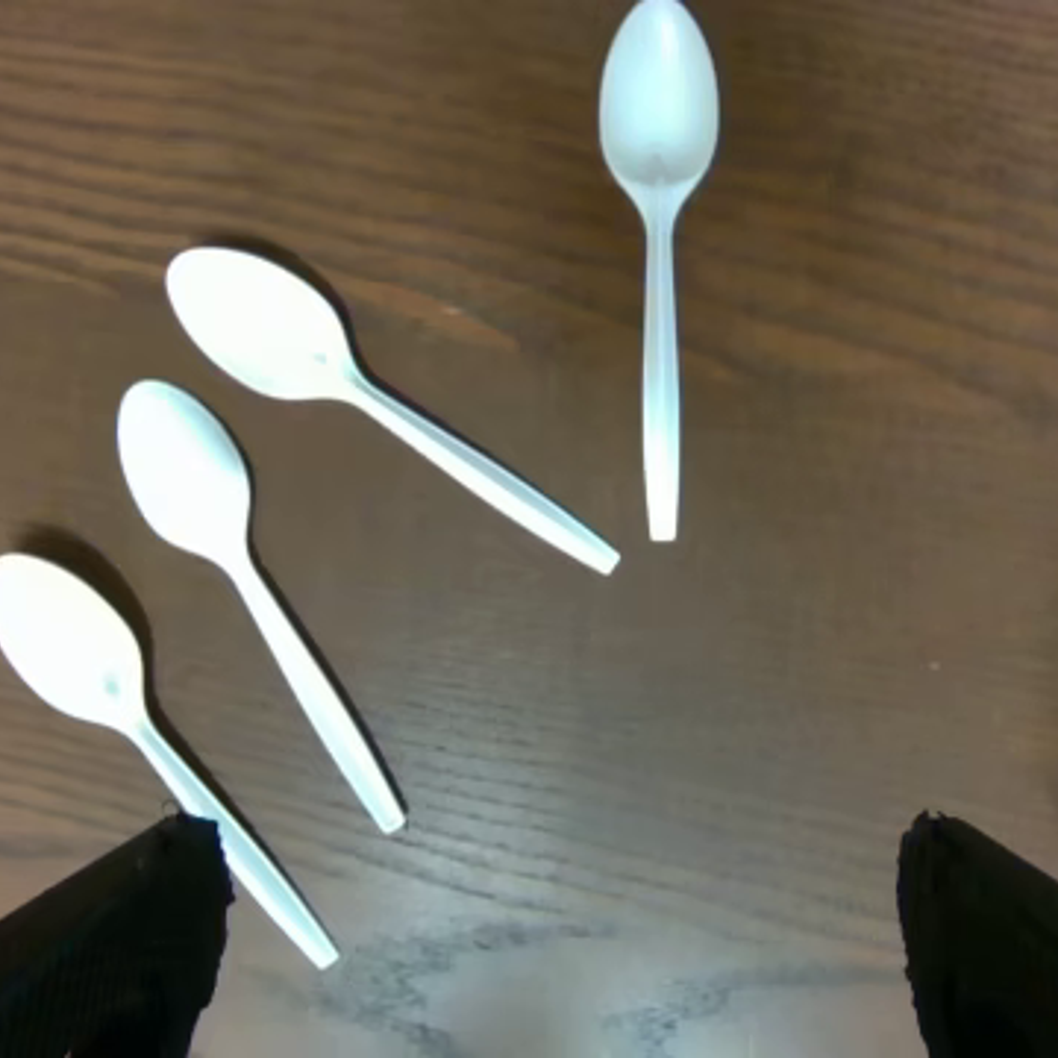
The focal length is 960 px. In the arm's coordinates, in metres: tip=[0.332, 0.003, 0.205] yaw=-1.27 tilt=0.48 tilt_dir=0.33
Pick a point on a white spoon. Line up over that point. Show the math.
White spoon: pixel (656, 72)
Going straight down, the gripper lands at: (559, 647)
Error right in the image ≈ 0.028 m
Error up in the image ≈ 0.180 m
Image right, in the arm's axes = (cos(yaw), sin(yaw)) = (cos(-1.27), sin(-1.27)) = (0.296, -0.955)
Image up, in the arm's axes = (-sin(yaw), cos(yaw)) = (0.955, 0.296)
Move = error right · image right + error up · image up = 0.028 · (0.296, -0.955) + 0.180 · (0.955, 0.296) = (0.180, 0.027) m
New position = tip + move = (0.332, 0.003) + (0.180, 0.027) = (0.512, 0.030) m
Length of the move = √(0.180² + 0.027²) = 0.182 m
Lined up already (within 0.02 m)? 0.182 ≥ 0.02, so no
